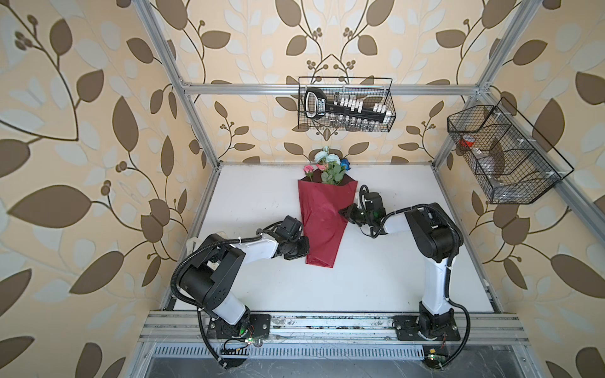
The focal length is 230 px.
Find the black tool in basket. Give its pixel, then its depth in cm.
(317, 105), 87.7 cm
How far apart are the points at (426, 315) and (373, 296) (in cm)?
19.4
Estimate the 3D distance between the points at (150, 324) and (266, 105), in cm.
91.8
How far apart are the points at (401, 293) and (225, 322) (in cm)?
59.8
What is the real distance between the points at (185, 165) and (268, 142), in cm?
38.8
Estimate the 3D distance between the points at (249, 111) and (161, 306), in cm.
84.0
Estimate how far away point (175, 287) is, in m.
0.441
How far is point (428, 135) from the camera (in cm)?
112.0
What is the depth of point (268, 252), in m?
0.637
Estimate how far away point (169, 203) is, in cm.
89.5
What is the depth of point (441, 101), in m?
0.994
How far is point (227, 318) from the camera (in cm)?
59.9
